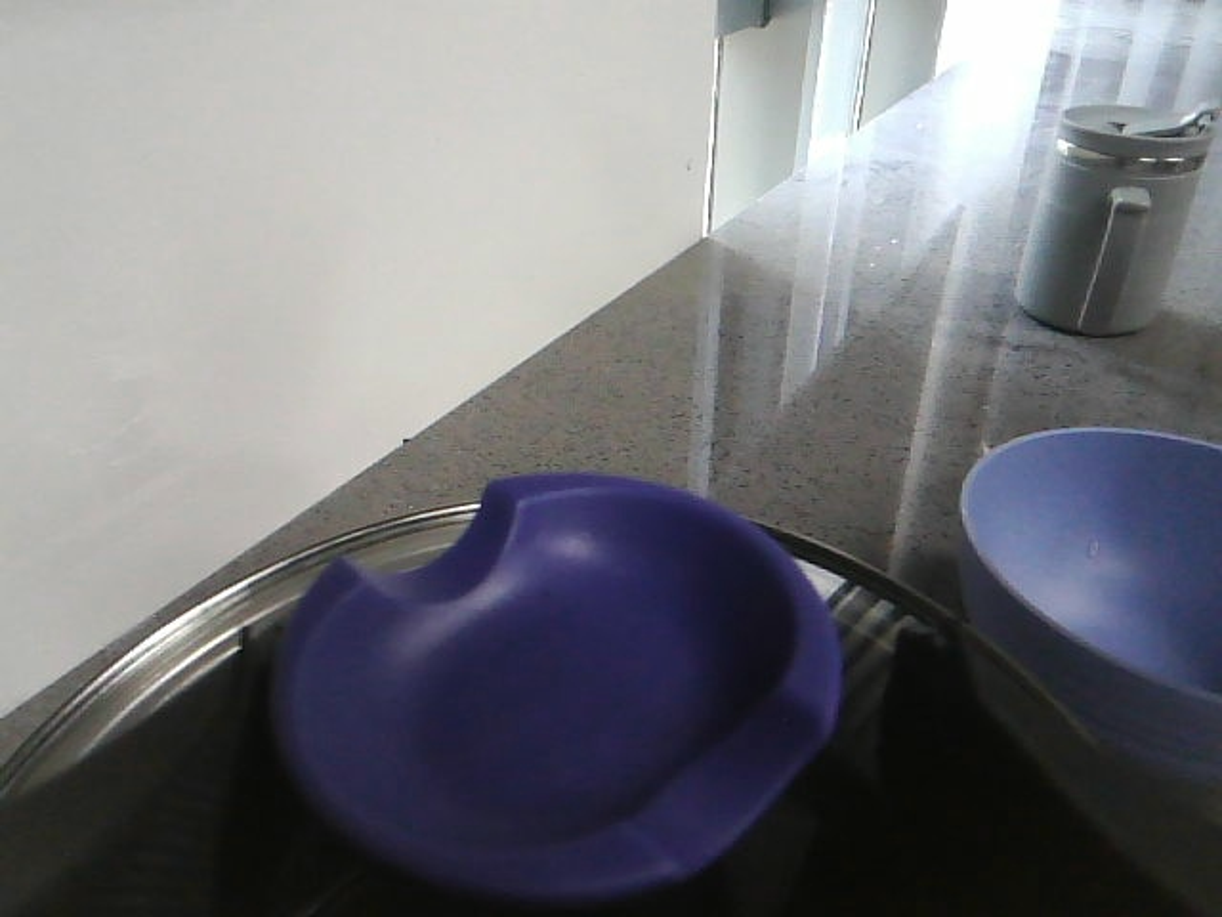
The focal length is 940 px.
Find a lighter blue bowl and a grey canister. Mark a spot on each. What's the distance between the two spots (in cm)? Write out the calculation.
Lighter blue bowl: pixel (1093, 526), depth ≈ 38.3 cm
Grey canister: pixel (1117, 190), depth ≈ 54.6 cm
Difference in the image plane ≈ 20.0 cm
Depth difference = 54.6 - 38.3 = 16.3 cm
Straight-line distance = sqrt(difference in the image plane^2 + depth difference^2) = sqrt(20.0^2 + 16.3^2) = 25.8 cm
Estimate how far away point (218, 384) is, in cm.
37.0
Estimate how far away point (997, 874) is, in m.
0.074
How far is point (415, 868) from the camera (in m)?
0.076
